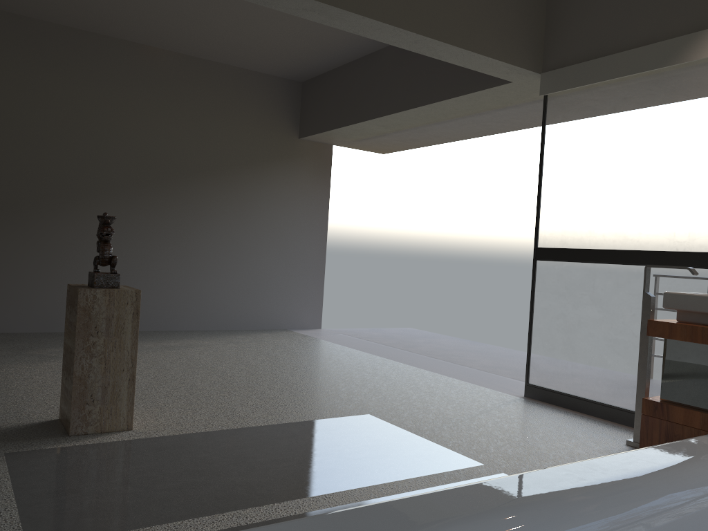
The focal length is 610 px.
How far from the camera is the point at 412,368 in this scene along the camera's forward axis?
209 inches

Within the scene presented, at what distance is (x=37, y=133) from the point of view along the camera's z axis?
19.3 ft

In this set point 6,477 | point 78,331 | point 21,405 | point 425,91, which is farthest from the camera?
point 425,91

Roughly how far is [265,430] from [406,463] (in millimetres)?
800

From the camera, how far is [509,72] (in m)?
4.36

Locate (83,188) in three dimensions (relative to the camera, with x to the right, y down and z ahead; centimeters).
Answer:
(-270, -71, 613)

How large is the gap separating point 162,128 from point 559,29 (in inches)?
163

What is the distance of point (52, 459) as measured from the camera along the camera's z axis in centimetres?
257

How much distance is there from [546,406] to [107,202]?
183 inches

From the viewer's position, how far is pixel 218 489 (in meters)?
2.36

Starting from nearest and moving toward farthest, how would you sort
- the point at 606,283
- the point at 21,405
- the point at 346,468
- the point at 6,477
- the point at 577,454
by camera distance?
the point at 6,477
the point at 346,468
the point at 577,454
the point at 21,405
the point at 606,283

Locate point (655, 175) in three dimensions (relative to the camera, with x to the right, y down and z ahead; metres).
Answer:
(2.99, -0.83, 6.07)

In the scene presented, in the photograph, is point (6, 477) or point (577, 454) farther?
point (577, 454)

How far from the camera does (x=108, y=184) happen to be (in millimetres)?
6256

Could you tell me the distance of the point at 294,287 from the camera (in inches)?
294

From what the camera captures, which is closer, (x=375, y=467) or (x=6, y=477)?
(x=6, y=477)

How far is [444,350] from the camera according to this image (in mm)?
6527

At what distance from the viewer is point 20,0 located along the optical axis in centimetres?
541

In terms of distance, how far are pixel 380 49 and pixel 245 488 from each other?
15.7ft

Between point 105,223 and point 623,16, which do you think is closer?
point 105,223

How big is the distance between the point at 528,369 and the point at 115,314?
9.40 feet

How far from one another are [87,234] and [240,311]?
1.87 m

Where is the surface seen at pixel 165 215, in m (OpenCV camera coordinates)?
(-2.02, -0.47, 6.59)
